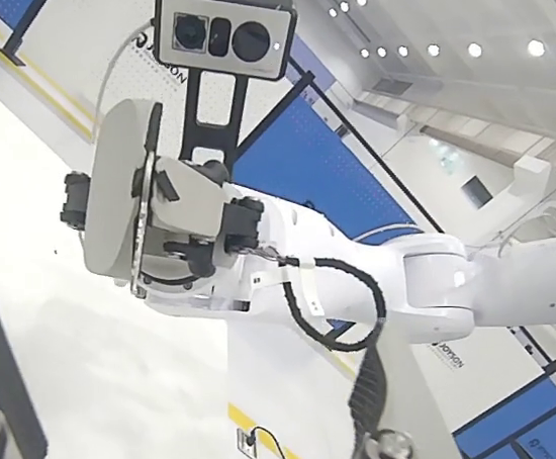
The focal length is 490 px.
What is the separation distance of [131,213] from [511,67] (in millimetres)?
7950

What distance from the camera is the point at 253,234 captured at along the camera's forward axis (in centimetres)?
22.1

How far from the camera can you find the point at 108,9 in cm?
311.9

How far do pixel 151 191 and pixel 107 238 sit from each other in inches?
0.98

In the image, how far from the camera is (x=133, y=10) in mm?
3150

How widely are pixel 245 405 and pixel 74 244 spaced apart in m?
1.96

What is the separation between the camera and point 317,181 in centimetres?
373.3

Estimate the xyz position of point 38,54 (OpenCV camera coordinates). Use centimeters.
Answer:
(-153.3, -113.9, 314.0)

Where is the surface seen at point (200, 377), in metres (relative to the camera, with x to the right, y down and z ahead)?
(-0.092, 0.179, 0.569)

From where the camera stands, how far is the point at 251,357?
2803 mm

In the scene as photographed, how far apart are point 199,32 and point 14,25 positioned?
11.291ft

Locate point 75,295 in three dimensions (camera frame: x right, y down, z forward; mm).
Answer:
(-204, 64, 466)

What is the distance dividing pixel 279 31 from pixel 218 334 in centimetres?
53.3

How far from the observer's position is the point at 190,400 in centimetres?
50.9

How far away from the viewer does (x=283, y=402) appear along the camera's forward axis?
2.69 m

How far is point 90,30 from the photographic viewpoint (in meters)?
3.15

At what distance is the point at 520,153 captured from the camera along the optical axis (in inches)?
277.61

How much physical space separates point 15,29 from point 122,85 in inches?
28.64
